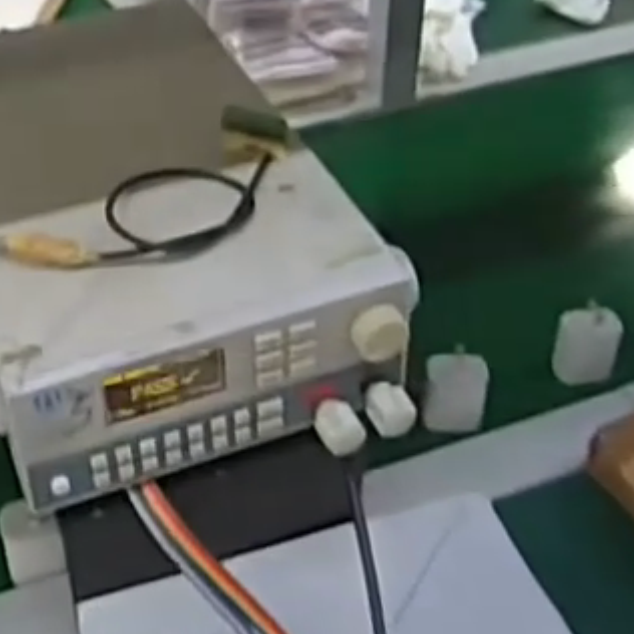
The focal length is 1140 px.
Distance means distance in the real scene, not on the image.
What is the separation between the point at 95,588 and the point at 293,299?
194 mm

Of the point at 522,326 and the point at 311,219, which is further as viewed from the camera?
the point at 522,326

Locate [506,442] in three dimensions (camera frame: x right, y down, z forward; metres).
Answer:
(0.120, 0.079, 0.745)

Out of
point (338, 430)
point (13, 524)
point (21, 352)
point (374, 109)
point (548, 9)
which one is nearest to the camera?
point (21, 352)

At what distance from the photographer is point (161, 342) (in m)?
0.569

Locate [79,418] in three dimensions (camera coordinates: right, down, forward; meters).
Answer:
(-0.115, 0.049, 0.552)

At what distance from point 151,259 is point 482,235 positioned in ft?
1.601

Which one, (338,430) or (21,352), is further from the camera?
(338,430)

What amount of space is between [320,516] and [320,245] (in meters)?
0.144

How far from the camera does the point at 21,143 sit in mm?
690

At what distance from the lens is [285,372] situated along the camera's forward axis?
589 mm

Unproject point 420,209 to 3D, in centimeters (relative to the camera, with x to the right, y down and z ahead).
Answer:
(9.7, -10.2, 108.0)

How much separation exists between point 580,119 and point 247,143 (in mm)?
394

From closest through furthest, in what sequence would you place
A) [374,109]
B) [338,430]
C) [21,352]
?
[21,352], [338,430], [374,109]

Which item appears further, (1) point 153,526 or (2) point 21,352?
(1) point 153,526

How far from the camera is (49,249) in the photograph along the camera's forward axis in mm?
586

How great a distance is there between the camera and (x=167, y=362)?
0.568 meters

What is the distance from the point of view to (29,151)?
26.91 inches

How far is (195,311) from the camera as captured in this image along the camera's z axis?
22.74 inches

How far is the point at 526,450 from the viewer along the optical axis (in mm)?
745

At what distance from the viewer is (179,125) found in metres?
0.707

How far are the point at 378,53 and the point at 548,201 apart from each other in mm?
229

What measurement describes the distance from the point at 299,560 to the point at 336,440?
72 mm
